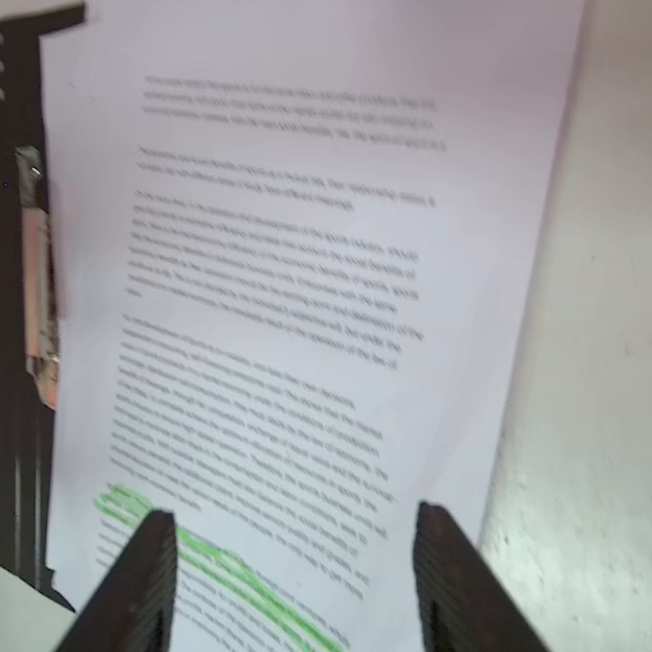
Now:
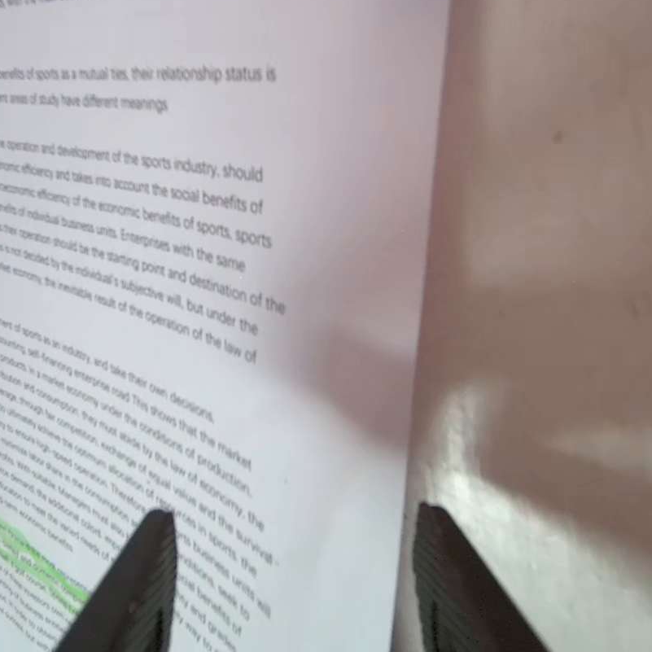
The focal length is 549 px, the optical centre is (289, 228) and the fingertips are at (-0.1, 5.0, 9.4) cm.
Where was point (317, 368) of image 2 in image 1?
[442, 375]
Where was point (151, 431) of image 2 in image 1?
[297, 415]
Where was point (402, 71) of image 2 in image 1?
[515, 214]
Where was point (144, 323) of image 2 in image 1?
[306, 340]
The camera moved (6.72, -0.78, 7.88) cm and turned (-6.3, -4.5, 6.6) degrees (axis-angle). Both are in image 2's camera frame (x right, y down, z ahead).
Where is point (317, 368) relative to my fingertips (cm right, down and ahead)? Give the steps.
Match in image 1: (442, 375)
Lens distortion: small
Without the rotation = (442, 375) rotated by (6.3, 4.5, -6.6) degrees = (498, 294)
Disparity in x = 498 − 317 = 181 px
Pixels from centre = 498 − 289 = 209 px
Depth = (focal length × move right − pixels from centre × move ahead) / disparity = (549 × 6.72 − 209 × 7.88) / 181 = (3689.28 − 1646.92) / 181 = 2042.36 / 181 = 11.3 cm
Right of the camera ≈ 0.6 cm
Down from the camera ≈ 2.7 cm
From the fingertips = (right, down, depth) − fingertips = (0.6, 2.7, 11.3) − (-0.1, 5.0, 9.4) = (0.7, -2.3, 1.9) cm
Between the fingers? no
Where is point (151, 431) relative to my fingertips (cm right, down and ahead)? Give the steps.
Match in image 1: (297, 415)
Lens distortion: small
Without the rotation = (297, 415) rotated by (6.3, 4.5, -6.6) degrees = (357, 346)
Disparity in x = 357 − 151 = 206 px
Pixels from centre = 357 − 289 = 68 px
Depth = (focal length × move right − pixels from centre × move ahead) / disparity = (549 × 6.72 − 68 × 7.88) / 206 = (3689.28 − 535.84) / 206 = 3153.44 / 206 = 15.3 cm
Right of the camera ≈ -3.8 cm
Down from the camera ≈ 5.3 cm
From the fingertips = (right, down, depth) − fingertips = (-3.8, 5.3, 15.3) − (-0.1, 5.0, 9.4) = (-3.7, 0.3, 5.9) cm
Between the fingers? no
